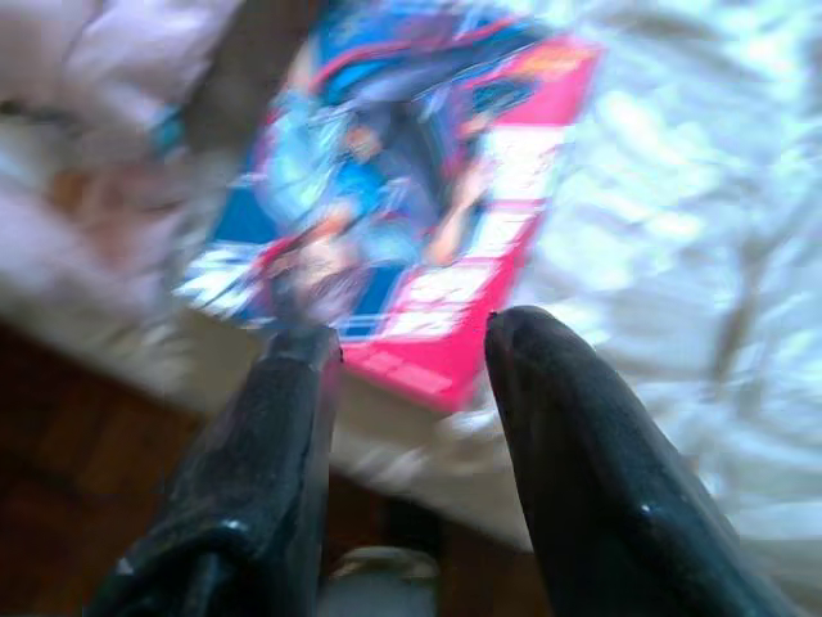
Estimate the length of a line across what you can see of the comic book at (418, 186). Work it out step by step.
Physical size ≈ 14.3 cm
Opposite edges: (265, 122), (533, 234)
Size in pixels = sqrt((533 - 265)^2 + (234 - 122)^2) = 290 px
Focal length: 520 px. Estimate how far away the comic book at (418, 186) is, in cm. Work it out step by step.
Distance from the camera = focal length * physical size / size in pixels = 520 * 14.3 / 290 = 25.6 cm
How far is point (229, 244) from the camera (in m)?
0.251
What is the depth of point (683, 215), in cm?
26.6
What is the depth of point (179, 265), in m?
0.276
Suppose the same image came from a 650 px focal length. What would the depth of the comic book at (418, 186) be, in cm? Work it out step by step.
Distance from the camera = focal length * physical size / size in pixels = 650 * 14.3 / 290 = 32.1 cm
